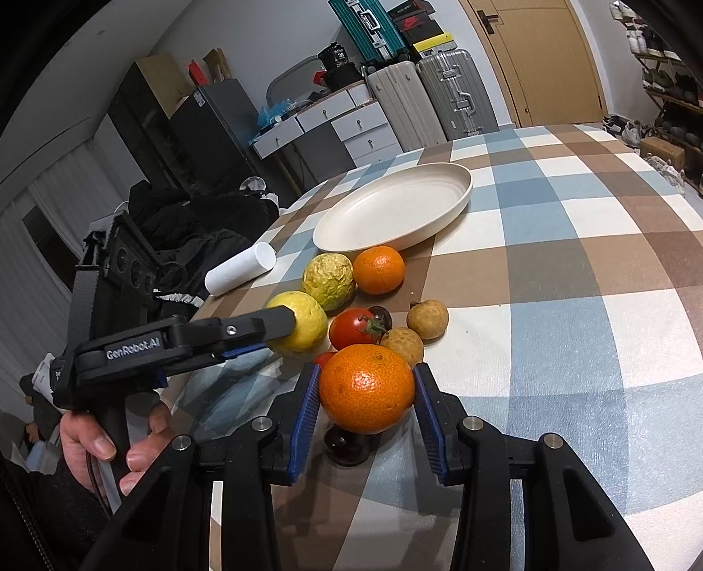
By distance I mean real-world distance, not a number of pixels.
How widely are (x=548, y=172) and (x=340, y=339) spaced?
1.062ft

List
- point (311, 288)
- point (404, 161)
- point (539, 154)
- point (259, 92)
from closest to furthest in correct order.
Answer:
point (311, 288)
point (539, 154)
point (404, 161)
point (259, 92)

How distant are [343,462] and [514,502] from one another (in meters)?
0.092

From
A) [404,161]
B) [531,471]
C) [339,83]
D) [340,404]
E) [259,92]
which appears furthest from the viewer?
[259,92]

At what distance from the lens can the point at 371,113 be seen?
5.613ft

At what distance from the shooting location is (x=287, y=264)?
0.395m

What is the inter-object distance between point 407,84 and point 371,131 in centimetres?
45.7

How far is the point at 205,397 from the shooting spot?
250 mm

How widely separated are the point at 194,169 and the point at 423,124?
85.73 inches

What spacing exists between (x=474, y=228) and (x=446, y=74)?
1.830 metres

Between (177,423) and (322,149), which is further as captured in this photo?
(322,149)

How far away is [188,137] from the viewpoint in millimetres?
2052

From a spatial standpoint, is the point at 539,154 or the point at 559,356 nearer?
the point at 559,356

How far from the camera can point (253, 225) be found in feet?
2.903

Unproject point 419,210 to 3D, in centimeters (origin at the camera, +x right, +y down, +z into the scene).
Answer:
(8.2, -9.2, 32.0)

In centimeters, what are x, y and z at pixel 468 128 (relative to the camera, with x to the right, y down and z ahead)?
(79.9, -111.9, 159.4)

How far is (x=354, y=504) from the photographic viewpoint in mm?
114

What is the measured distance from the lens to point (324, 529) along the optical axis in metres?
0.107

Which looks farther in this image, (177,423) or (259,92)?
(259,92)

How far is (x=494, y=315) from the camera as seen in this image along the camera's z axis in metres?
0.166

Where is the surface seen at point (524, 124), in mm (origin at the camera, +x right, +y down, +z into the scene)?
(1619, -1592, 1946)

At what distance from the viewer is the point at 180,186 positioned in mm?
2495

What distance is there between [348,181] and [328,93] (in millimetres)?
1802
